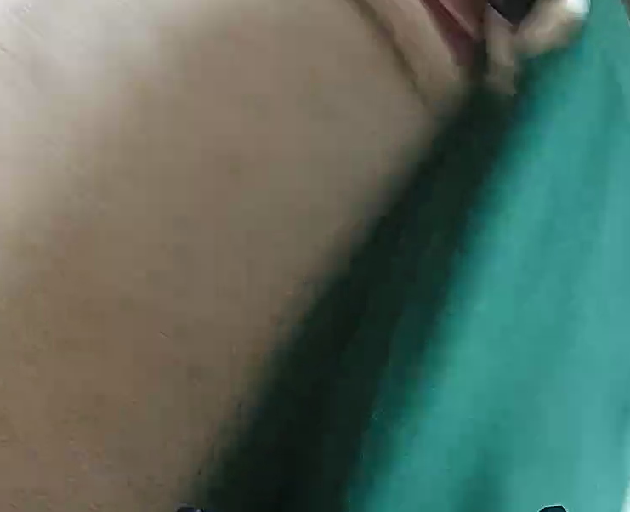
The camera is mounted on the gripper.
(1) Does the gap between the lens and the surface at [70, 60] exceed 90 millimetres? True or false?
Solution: true
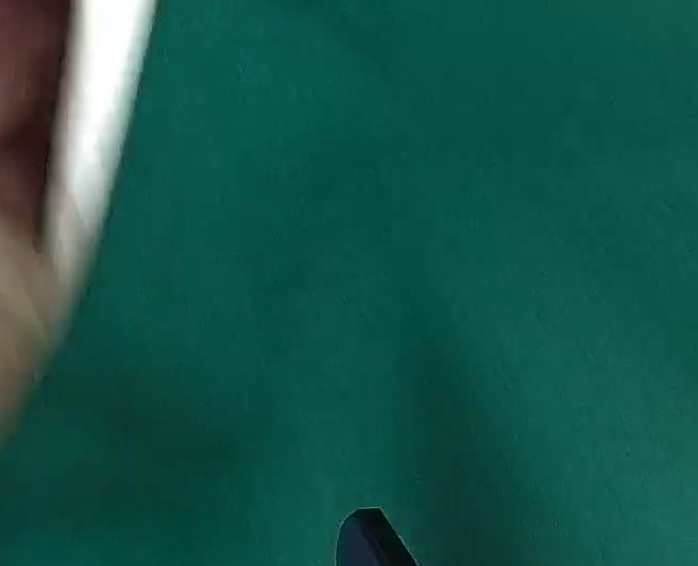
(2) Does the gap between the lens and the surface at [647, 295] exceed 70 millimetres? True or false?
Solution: true
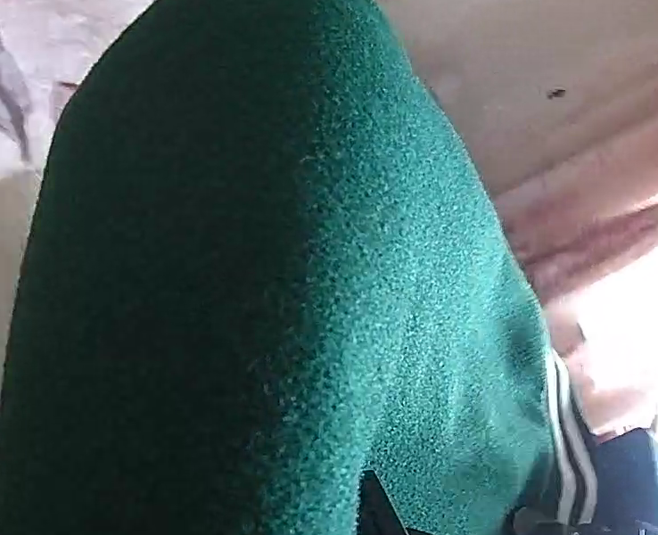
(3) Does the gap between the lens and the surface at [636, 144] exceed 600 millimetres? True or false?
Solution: true
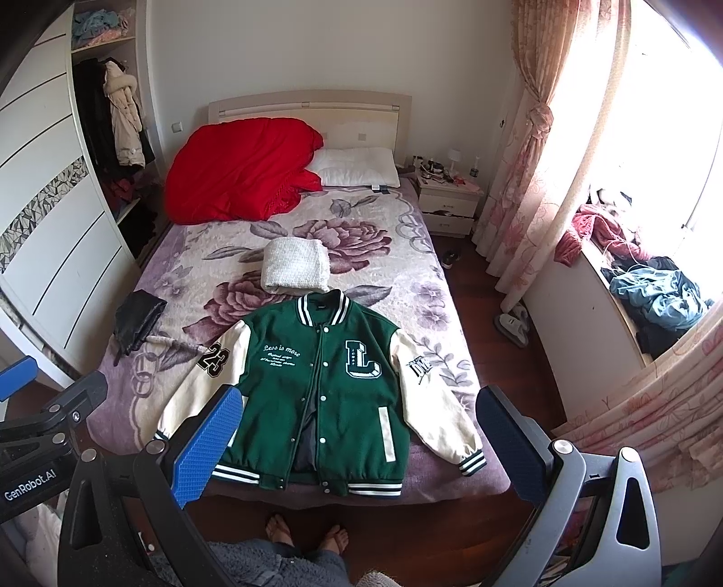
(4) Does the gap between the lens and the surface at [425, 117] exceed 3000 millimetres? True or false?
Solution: false
